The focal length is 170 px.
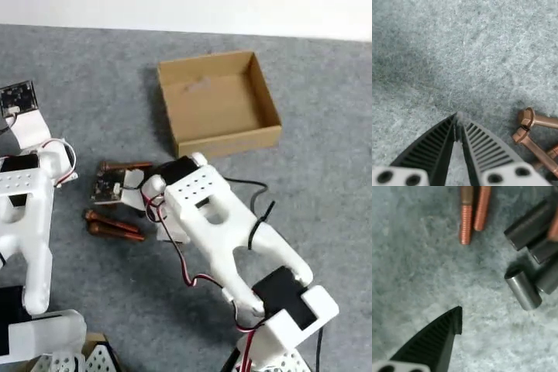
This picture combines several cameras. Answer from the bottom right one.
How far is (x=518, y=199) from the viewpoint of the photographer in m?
0.12

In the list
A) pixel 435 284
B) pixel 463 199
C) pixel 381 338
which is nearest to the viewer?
pixel 463 199

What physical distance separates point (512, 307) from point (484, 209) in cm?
8.8

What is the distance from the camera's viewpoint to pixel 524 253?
0.451ft

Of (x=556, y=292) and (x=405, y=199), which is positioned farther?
(x=556, y=292)

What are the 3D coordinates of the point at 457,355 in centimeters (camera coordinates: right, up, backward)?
(-0.7, -7.9, -18.1)

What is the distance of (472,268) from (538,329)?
0.09 metres

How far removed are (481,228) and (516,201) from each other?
0.101ft

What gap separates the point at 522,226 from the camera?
0.393ft

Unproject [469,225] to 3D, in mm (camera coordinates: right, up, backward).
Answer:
(3, 39, -126)

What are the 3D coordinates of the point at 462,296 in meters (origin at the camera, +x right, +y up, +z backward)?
(-0.002, -0.015, -0.153)

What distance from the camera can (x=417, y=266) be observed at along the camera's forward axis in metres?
0.14

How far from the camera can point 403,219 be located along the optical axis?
0.13 metres

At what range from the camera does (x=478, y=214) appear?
123mm

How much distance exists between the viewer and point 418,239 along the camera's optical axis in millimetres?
136

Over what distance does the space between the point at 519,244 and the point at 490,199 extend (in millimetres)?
38

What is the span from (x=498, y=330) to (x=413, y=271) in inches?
3.73

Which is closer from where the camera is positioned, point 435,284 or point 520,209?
point 520,209

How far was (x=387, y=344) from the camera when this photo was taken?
175mm

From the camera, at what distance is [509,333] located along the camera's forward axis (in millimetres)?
169

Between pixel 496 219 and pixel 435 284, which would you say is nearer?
pixel 496 219

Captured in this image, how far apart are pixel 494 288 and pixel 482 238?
4.4 cm

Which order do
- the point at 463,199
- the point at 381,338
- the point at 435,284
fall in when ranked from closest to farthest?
the point at 463,199 < the point at 435,284 < the point at 381,338
